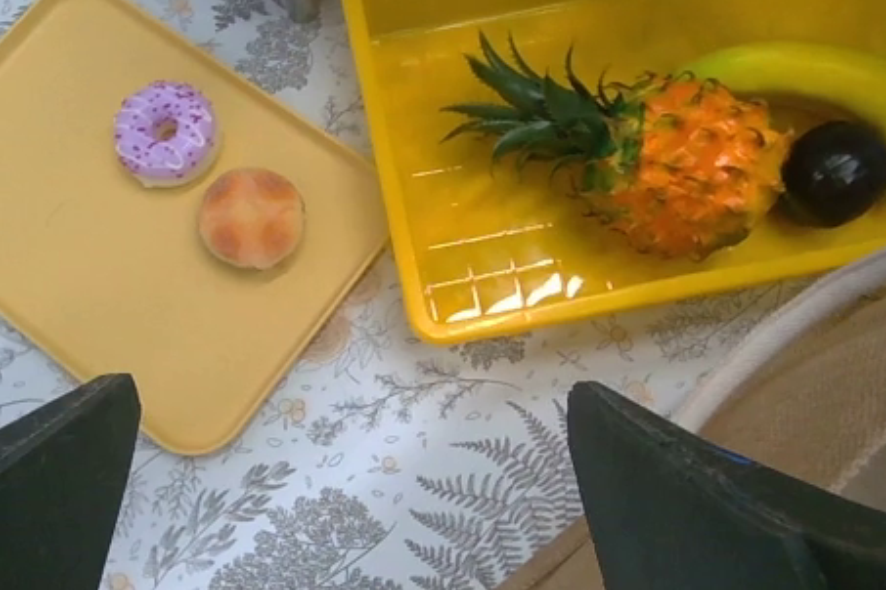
Which way would a fan aimed from the banana located at 861,83 at the small pineapple located at 669,159 push the air, right or left as seen by the camera? left
If you cropped inward from the right edge of this photo, which would be cut off first, the small pineapple located at 669,159 or the banana located at 861,83? the banana
Would turning the camera to the left make the pink-iced doughnut located at 165,122 drift toward the edge of the frame? no
Would the dark round fruit located at 838,170 be on the right or left hand side of a person looking over the camera's shoulder? right
